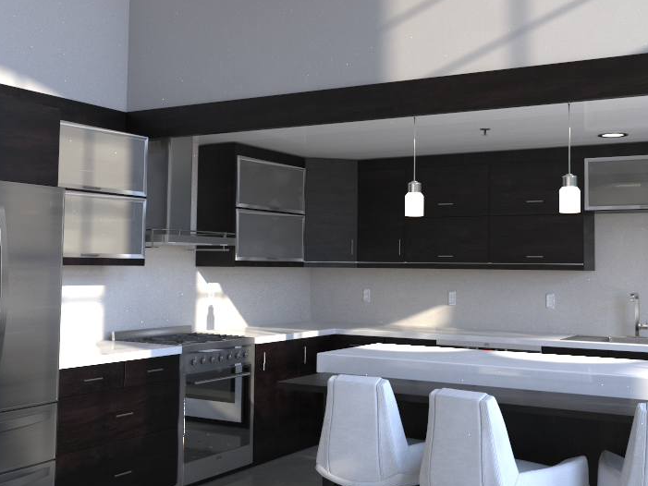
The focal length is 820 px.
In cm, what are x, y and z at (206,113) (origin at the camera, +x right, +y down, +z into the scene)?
(-73, -81, 514)

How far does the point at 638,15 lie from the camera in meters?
3.79

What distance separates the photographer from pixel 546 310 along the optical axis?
6.33 metres

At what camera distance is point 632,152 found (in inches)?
224

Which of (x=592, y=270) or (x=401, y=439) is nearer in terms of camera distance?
(x=401, y=439)

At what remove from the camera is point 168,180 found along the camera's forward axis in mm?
5494

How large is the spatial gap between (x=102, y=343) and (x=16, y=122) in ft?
5.38

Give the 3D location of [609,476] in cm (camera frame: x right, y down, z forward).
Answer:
(100, 82, 286)

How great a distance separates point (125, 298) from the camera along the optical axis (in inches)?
219

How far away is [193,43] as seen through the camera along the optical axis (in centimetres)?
525

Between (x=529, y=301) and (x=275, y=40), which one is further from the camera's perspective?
(x=529, y=301)

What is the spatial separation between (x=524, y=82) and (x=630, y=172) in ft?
6.68

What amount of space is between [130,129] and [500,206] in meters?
2.77

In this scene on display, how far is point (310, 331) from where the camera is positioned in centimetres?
625

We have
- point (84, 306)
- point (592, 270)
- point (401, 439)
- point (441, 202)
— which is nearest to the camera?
point (401, 439)

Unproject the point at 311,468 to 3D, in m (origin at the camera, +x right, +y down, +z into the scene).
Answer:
(-0.08, 1.54, 5.65)

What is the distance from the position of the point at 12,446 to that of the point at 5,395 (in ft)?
0.83

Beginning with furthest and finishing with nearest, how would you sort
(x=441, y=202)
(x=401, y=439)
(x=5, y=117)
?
1. (x=441, y=202)
2. (x=5, y=117)
3. (x=401, y=439)

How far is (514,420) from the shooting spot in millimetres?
3471

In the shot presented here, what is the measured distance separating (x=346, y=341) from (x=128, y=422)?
223 centimetres

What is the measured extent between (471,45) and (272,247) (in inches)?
105

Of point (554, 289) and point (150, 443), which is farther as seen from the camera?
point (554, 289)

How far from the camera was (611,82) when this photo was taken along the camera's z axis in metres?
3.82
